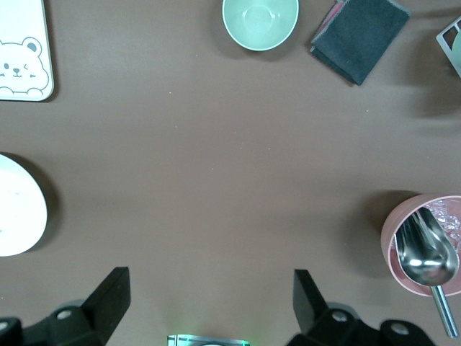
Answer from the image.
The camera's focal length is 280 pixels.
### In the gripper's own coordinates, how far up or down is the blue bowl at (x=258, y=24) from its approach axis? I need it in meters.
0.276 meters up

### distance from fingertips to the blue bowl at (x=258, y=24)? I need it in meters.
0.444 meters

